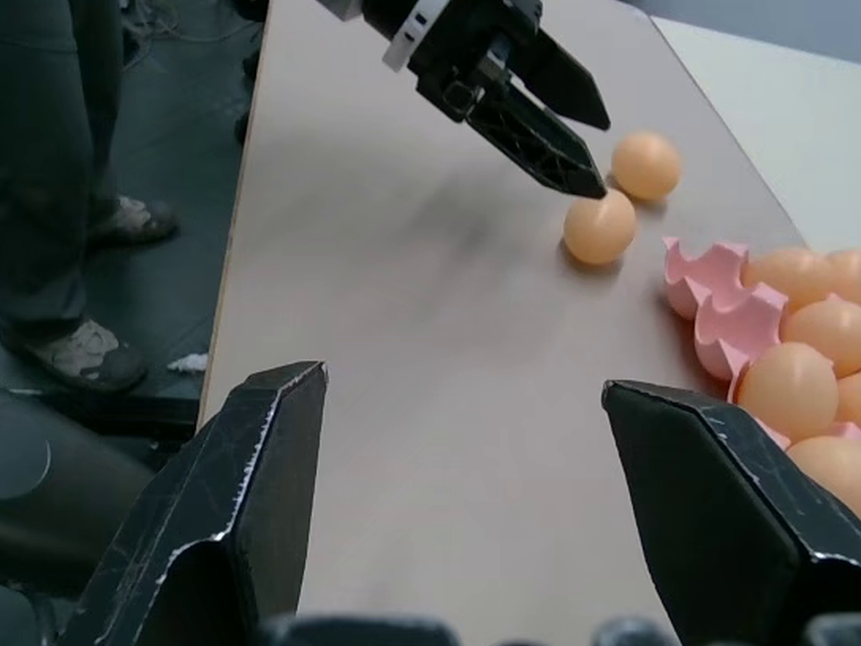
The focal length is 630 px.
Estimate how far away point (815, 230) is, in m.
0.444
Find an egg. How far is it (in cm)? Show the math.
Pixel: (646, 160)
Opposite edges: (645, 132), (645, 200)
Apparent size = 200 − 132 = 68 px
Physical size ≈ 4.5 cm
Depth = focal length × physical size ÷ apparent size = 630 × 4.5 ÷ 68 = 41.7 cm
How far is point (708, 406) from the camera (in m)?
0.077
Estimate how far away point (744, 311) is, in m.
0.324
